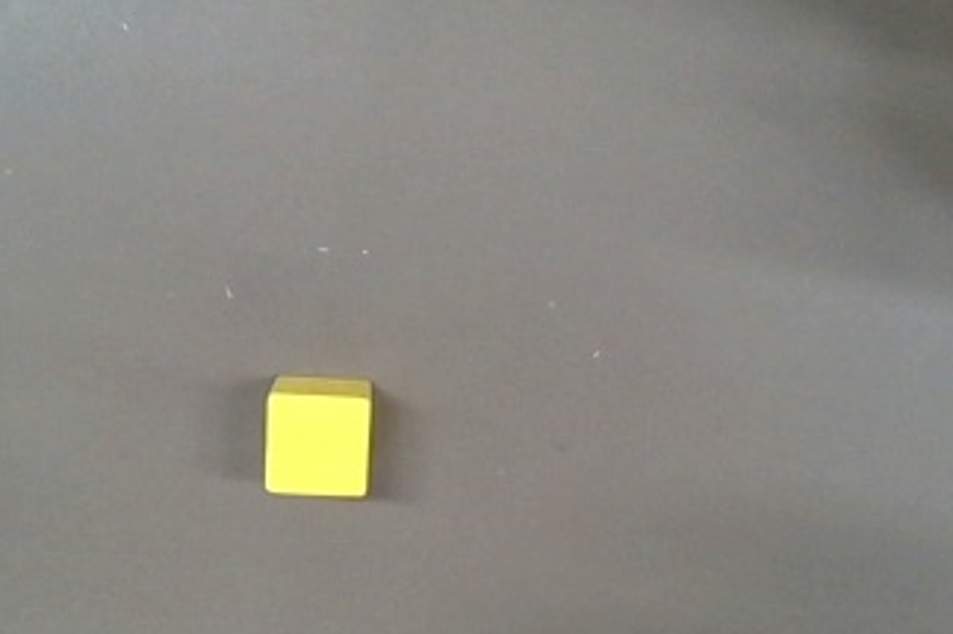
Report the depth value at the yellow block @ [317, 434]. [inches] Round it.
22 in

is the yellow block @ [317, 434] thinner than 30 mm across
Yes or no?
No

